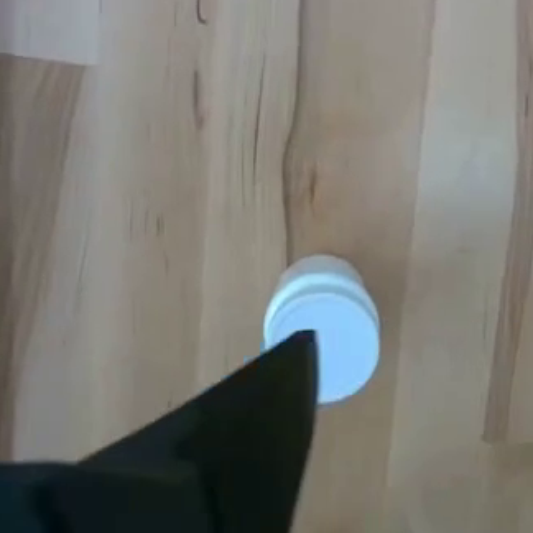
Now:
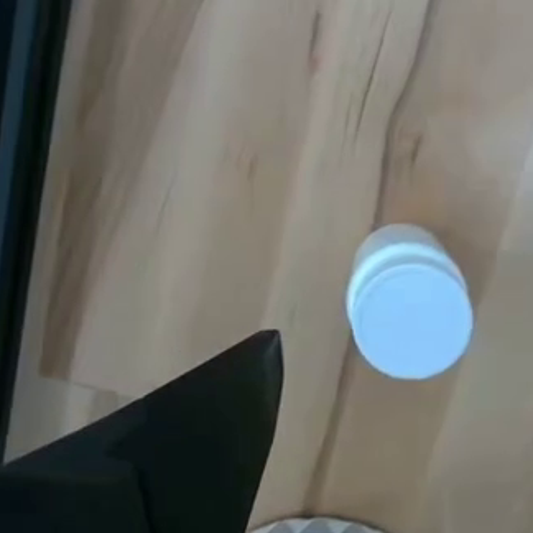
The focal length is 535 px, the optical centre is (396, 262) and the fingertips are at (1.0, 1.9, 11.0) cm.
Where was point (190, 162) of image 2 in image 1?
[97, 233]
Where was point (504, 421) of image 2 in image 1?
[448, 422]
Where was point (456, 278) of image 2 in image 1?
[360, 301]
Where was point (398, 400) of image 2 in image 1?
[341, 421]
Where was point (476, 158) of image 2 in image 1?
[372, 180]
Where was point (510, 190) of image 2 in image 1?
[410, 203]
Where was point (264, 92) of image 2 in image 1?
[157, 155]
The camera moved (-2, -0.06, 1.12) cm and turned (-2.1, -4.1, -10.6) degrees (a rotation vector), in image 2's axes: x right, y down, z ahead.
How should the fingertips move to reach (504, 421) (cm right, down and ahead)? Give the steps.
Same point in image 1: (448, 422)
Lens distortion: small
Corrected for the turn = (448, 422) rotated by (2.1, 4.1, 10.6) degrees = (457, 412)
Disparity in x = 457 − 504 = -47 px
Pixels from centre = 457 − 396 = 61 px
Depth = (focal length × move right − pixels from centre × move ahead) ÷ disparity = (535 × (-2) − 61 × 1.12) ÷ (-47) = (-1070 − 68.32) ÷ (-47) = -1138.32 ÷ (-47) = 24.2 cm
Right of the camera = (x − centre x) × depth ÷ focal length = (504 − 396) × 24.2 ÷ 535 = 4.9 cm
Down from the camera = (y − centre y) × depth ÷ focal length = (421 − 262) × 24.2 ÷ 535 = 7.2 cm
Offset = (right, down, depth) − fingertips = (4.9, 7.2, 24.2) − (1.0, 1.9, 11.0) = (3.9, 5.3, 13.2) cm
Would closing now pinch that exact spot? no
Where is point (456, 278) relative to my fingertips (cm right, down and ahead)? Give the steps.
Same point in image 1: (360, 301)
Lens distortion: small
Corrected for the turn = (360, 301) rotated by (2.1, 4.1, 10.6) degrees = (393, 278)
Disparity in x = 393 − 456 = -63 px
Pixels from centre = 393 − 396 = -3 px
Depth = (focal length × move right − pixels from centre × move ahead) ÷ disparity = (535 × (-2) − (-3) × 1.12) ÷ (-63) = (-1070 − (-3.36)) ÷ (-63) = -1066.64 ÷ (-63) = 16.9 cm
Right of the camera = (x − centre x) × depth ÷ focal length = (456 − 396) × 16.9 ÷ 535 = 1.9 cm
Down from the camera = (y − centre y) × depth ÷ focal length = (278 − 262) × 16.9 ÷ 535 = 0.5 cm
Offset = (right, down, depth) − fingertips = (1.9, 0.5, 16.9) − (1.0, 1.9, 11.0) = (0.9, -1.4, 5.9) cm
Would closing now pinch that exact spot? no
